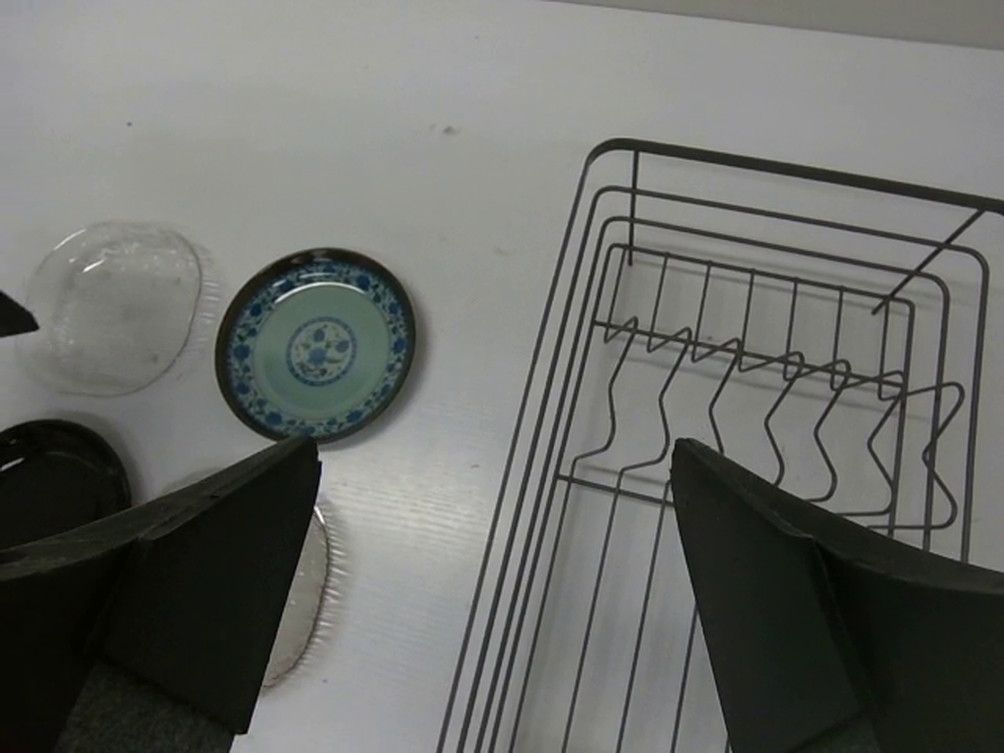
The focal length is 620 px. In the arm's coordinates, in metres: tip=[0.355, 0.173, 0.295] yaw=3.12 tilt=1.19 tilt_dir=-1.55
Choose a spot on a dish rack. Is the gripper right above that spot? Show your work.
Dish rack: at (786, 314)
Where the gripper would land: (552, 527)
Gap right in the picture ≈ 0.168 m
Gap up in the picture ≈ 0.147 m
Picture right, in the arm's axes = (cos(yaw), sin(yaw)) = (cos(3.12), sin(3.12)) = (-1.000, 0.022)
Picture up, in the arm's axes = (-sin(yaw), cos(yaw)) = (-0.022, -1.000)
Move = gap right × picture right + gap up × picture up = 0.168 × (-1.000, 0.022) + 0.147 × (-0.022, -1.000) = (-0.171, -0.143) m
New position = tip + move = (0.355, 0.173) + (-0.171, -0.143) = (0.184, 0.030) m
Distance to move = √((-0.171)² + (-0.143)²) = 0.223 m
Lined up (within 0.02 m)? 0.223 ≥ 0.02, so no
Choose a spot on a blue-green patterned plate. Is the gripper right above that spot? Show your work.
Blue-green patterned plate: at (316, 345)
Where the gripper would land: (552, 527)
Gap right in the picture ≈ -0.174 m
Gap up in the picture ≈ 0.131 m
Picture right, in the arm's axes = (cos(yaw), sin(yaw)) = (cos(3.12), sin(3.12)) = (-1.000, 0.022)
Picture up, in the arm's axes = (-sin(yaw), cos(yaw)) = (-0.022, -1.000)
Move = gap right × picture right + gap up × picture up = -0.174 × (-1.000, 0.022) + 0.131 × (-0.022, -1.000) = (0.171, -0.135) m
New position = tip + move = (0.355, 0.173) + (0.171, -0.135) = (0.526, 0.038) m
Distance to move = √(0.171² + (-0.135)²) = 0.218 m
Lined up (within 0.02 m)? 0.218 ≥ 0.02, so no
